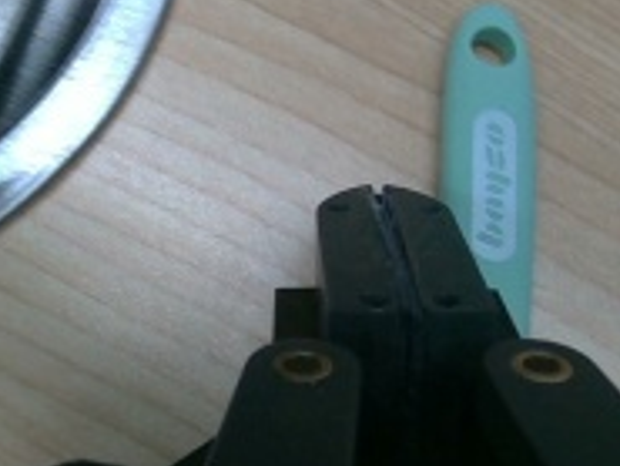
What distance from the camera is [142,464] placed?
0.109 meters

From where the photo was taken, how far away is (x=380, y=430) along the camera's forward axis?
0.252ft

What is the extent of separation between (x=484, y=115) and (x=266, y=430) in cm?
7.4

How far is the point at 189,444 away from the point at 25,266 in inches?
1.47

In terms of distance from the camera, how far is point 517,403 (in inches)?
2.54

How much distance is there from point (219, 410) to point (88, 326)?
24 millimetres

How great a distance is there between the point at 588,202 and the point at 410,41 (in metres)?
0.041

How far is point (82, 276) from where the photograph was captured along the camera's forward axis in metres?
0.114

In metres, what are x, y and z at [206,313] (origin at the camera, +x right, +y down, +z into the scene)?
(-0.016, 0.012, 0.114)

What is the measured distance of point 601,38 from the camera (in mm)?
129

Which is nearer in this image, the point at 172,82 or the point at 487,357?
the point at 487,357

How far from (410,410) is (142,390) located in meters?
0.050

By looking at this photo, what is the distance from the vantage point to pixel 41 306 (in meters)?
0.113

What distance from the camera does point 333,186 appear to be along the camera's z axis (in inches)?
4.72

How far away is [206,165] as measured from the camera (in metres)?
0.119

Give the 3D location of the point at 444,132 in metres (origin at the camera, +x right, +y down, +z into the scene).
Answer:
(0.022, -0.017, 0.120)

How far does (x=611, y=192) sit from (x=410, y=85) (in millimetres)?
39

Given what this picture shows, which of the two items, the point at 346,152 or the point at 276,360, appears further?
the point at 346,152

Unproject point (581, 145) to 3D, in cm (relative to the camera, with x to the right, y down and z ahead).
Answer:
(4.7, -1.5, 12.4)

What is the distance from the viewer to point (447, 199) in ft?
0.384
